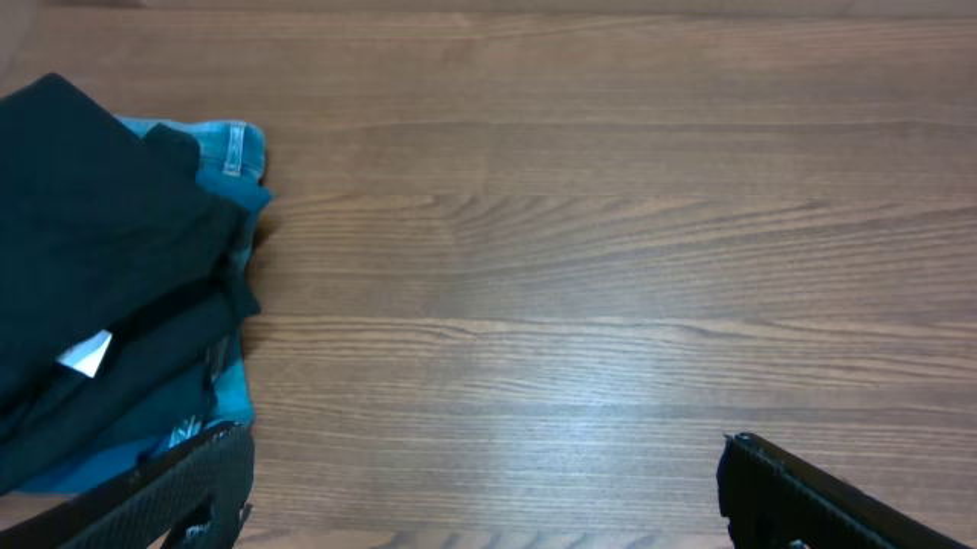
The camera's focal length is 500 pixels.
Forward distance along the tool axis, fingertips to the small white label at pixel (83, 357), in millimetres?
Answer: 158 mm forward.
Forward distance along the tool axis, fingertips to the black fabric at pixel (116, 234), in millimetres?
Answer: 211 mm forward.
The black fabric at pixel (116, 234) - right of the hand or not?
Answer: No.
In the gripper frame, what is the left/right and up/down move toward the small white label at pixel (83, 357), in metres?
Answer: You'd move 0.230 m left and 0.092 m down.
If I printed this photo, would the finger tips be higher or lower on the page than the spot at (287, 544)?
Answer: In the photo, the finger tips appear higher than the spot at (287, 544).
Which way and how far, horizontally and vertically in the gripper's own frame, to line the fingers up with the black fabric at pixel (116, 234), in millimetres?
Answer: Move 229 mm left and 38 mm down.
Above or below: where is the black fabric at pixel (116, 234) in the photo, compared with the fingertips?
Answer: In the photo, the black fabric at pixel (116, 234) is above the fingertips.
